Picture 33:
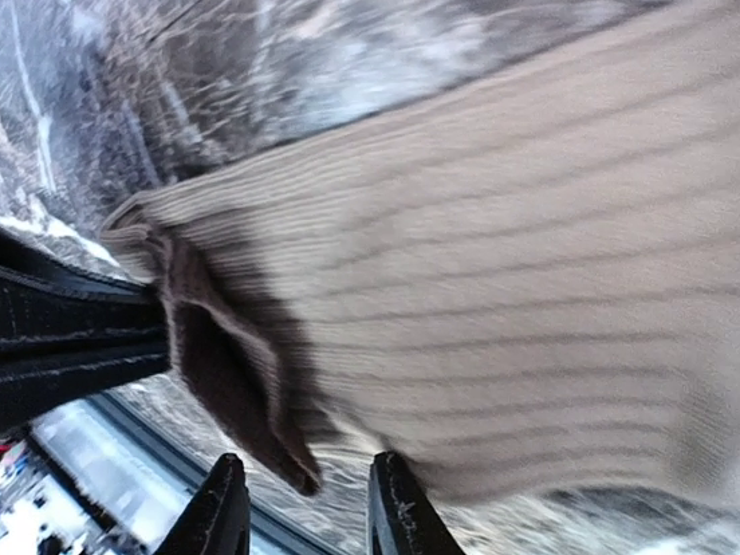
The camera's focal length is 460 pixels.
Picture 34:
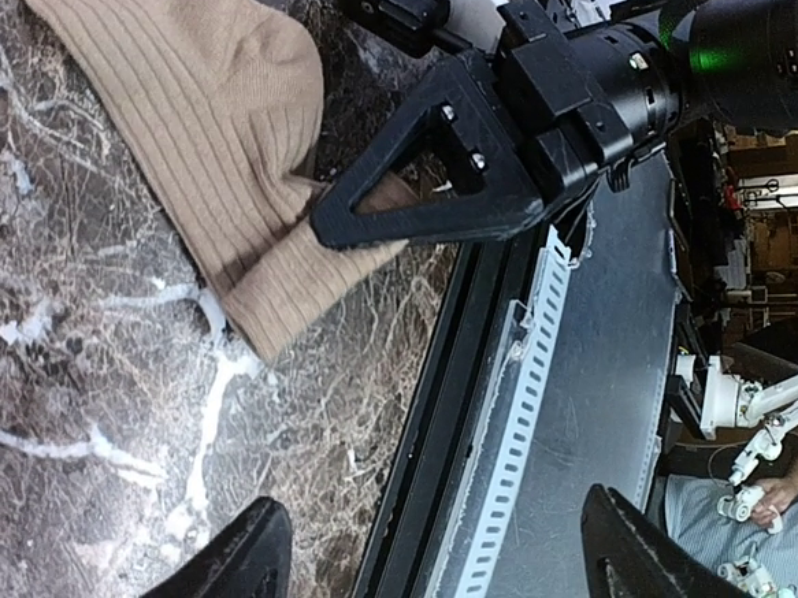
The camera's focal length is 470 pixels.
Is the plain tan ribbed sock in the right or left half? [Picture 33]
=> right
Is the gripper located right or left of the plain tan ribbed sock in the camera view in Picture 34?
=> right
